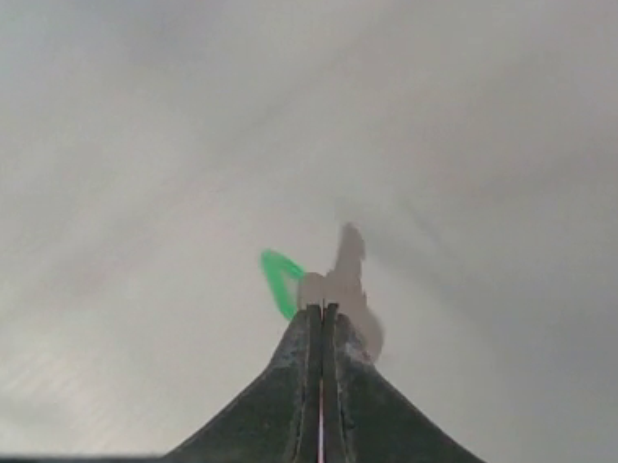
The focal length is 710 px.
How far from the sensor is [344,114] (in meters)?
0.254

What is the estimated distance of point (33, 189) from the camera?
0.261 metres

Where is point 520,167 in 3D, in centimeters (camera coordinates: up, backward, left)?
(2.2, -24.2, -7.4)

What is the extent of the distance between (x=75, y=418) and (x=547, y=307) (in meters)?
0.164

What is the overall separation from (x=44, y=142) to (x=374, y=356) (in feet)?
0.476

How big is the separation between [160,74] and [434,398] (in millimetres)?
154

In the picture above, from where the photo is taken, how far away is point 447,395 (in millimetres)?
229

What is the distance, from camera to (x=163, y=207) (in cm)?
25.4

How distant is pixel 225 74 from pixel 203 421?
4.92 inches

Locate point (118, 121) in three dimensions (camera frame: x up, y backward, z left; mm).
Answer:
(41, -263, 70)

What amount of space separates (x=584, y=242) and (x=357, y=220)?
77 mm

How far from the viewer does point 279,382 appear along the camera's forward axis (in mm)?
102

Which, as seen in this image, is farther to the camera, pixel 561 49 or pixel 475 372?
pixel 561 49

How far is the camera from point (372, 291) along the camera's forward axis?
23.9cm

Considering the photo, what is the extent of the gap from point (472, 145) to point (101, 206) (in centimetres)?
13.4

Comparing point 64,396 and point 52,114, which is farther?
point 52,114

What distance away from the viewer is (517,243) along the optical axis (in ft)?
0.777

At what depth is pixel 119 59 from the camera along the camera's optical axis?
269 mm

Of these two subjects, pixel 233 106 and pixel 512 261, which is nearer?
pixel 512 261

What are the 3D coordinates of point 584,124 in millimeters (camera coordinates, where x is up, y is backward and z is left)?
(37, -243, -96)

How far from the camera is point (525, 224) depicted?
238 mm
